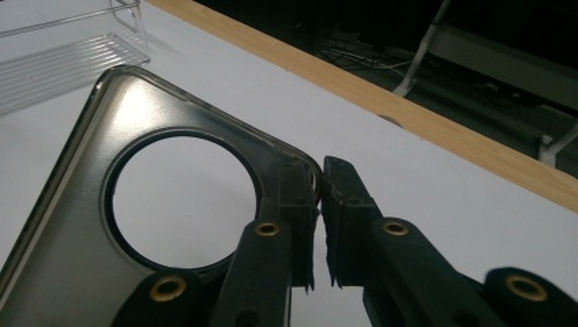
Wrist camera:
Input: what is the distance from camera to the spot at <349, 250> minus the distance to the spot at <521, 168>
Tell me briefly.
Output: Just about -293mm.
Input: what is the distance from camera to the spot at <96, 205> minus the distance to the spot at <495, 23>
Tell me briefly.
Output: Just about -1371mm.
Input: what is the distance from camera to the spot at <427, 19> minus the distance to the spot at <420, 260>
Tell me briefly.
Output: Just about 1729mm.
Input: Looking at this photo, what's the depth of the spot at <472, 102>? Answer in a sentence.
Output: That's 1686mm.
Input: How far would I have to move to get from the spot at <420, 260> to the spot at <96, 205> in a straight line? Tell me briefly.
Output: 82mm or so.
